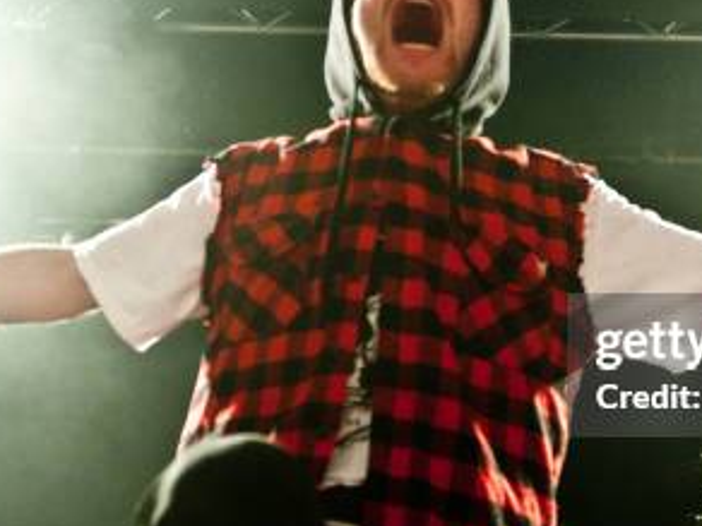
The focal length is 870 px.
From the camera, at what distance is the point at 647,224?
59.8 inches

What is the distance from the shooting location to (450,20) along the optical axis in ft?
5.90

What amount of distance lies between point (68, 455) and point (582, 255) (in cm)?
428

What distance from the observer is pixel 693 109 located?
4414mm

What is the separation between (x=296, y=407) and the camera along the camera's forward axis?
4.06 feet

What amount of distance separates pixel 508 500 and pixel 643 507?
4.62 metres

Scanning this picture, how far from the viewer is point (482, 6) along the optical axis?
1.88 metres

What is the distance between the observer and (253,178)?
1.55m

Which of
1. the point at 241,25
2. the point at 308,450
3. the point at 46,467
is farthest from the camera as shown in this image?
the point at 46,467

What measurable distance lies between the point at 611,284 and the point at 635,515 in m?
4.39

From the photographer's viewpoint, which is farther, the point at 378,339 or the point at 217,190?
the point at 217,190

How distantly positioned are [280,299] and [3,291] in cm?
51

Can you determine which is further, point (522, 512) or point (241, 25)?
point (241, 25)

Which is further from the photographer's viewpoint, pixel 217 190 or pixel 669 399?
pixel 669 399

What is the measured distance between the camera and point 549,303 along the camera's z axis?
1407 millimetres

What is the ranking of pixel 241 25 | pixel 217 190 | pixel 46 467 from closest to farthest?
pixel 217 190 → pixel 241 25 → pixel 46 467

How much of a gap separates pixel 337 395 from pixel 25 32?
3.62 m

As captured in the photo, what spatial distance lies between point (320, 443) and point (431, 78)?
33.9 inches

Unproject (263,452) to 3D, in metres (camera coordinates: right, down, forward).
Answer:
(-0.08, 0.19, 0.89)

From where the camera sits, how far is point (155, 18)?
4.22m

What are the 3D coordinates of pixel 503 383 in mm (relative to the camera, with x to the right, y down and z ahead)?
(233, 181, 1311)

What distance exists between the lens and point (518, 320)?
1.37m

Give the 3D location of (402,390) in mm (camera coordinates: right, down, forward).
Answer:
(75, 178, 1235)
